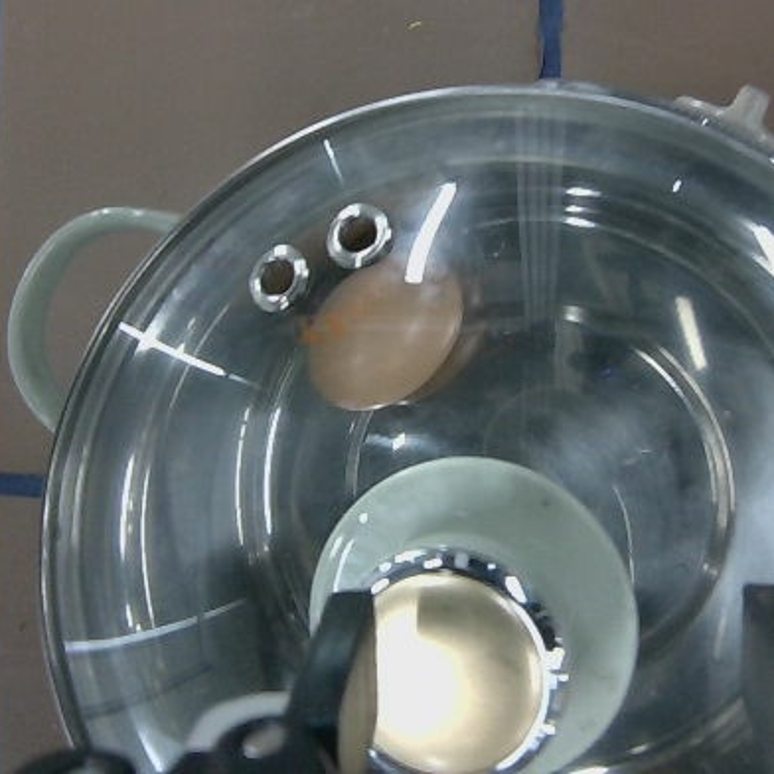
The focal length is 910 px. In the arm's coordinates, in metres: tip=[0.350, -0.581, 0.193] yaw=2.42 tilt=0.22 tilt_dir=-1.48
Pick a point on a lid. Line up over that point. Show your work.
Lid: pixel (322, 370)
Where the gripper would land: (561, 624)
Offset right in the picture ≈ -0.083 m
Offset up in the picture ≈ 0.046 m
Picture right, in the arm's axes = (cos(yaw), sin(yaw)) = (cos(2.42), sin(2.42)) = (-0.751, 0.661)
Picture up, in the arm's axes = (-sin(yaw), cos(yaw)) = (-0.661, -0.751)
Move = offset right × picture right + offset up × picture up = -0.083 × (-0.751, 0.661) + 0.046 × (-0.661, -0.751) = (0.032, -0.089) m
Target = tip + move = (0.350, -0.581) + (0.032, -0.089) = (0.382, -0.670) m
Length of the move = √(0.032² + (-0.089)²) = 0.095 m
Lined up before the move (within 0.02 m)? 0.095 ≥ 0.02, so no
